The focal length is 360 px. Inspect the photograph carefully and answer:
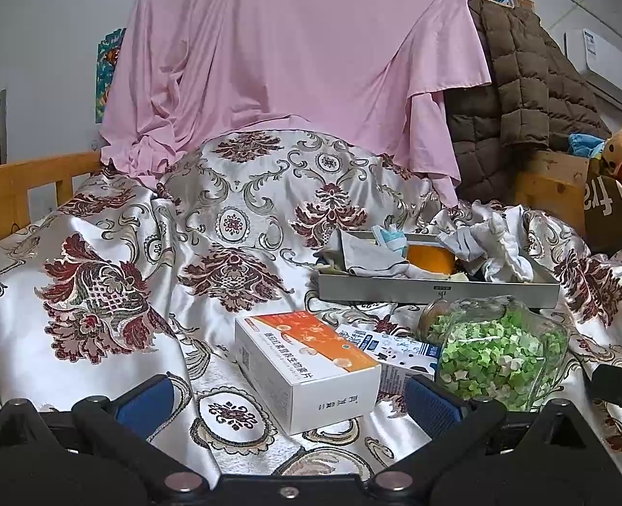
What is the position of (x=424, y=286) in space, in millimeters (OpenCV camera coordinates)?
(150, 42, 459)

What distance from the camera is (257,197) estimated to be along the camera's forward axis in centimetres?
71.1

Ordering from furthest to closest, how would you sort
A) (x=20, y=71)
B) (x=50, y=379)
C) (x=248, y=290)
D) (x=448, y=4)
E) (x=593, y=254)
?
(x=20, y=71)
(x=448, y=4)
(x=593, y=254)
(x=248, y=290)
(x=50, y=379)

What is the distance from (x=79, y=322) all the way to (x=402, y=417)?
0.910 feet

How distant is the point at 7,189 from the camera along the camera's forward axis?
0.443 metres

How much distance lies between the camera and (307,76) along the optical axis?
1125 mm

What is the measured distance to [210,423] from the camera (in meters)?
0.213

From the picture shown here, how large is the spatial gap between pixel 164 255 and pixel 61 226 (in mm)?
130

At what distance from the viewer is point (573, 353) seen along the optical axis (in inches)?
12.43

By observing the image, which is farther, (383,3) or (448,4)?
(383,3)

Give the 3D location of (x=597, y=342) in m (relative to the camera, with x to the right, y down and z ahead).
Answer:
(0.391, 0.106, 0.359)

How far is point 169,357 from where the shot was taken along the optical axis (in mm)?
246

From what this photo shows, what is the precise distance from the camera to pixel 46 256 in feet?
0.944

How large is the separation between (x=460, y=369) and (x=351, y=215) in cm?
49.0

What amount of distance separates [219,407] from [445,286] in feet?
1.091

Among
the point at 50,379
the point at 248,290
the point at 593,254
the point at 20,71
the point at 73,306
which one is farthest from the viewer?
the point at 20,71

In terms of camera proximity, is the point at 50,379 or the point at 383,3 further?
the point at 383,3

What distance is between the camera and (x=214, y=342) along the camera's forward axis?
1.130 feet

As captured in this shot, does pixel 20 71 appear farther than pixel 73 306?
Yes

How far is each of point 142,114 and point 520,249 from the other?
118.3 centimetres

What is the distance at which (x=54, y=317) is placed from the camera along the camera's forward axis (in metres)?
0.232

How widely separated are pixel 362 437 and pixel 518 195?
2.780ft

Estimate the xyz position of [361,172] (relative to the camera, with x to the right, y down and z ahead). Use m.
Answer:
(0.114, -0.182, 0.793)
